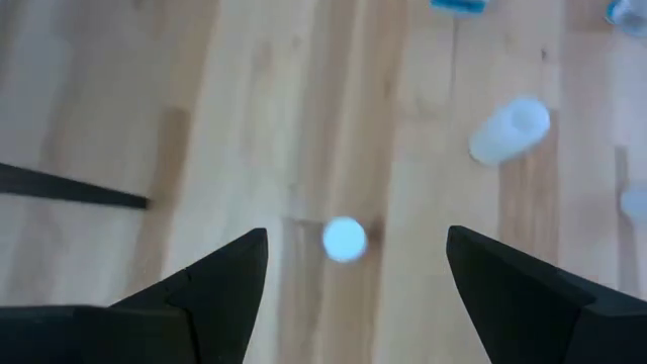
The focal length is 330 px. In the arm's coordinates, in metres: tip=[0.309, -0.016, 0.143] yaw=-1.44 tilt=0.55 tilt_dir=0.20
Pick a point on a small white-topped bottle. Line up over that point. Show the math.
Small white-topped bottle: at (345, 240)
Going straight down, the gripper lands at: (350, 247)
Error right in the image ≈ -0.003 m
Error up in the image ≈ 0.004 m
Image right, in the arm's axes = (cos(yaw), sin(yaw)) = (cos(-1.44), sin(-1.44)) = (0.130, -0.991)
Image up, in the arm's axes = (-sin(yaw), cos(yaw)) = (0.991, 0.130)
Move = error right · image right + error up · image up = -0.003 · (0.130, -0.991) + 0.004 · (0.991, 0.130) = (0.004, 0.003) m
Target = tip + move = (0.309, -0.016) + (0.004, 0.003) = (0.313, -0.013) m
Distance to move = √(0.004² + 0.003²) = 0.005 m
Already lined up (within 0.02 m)? 0.005 < 0.02, so yes
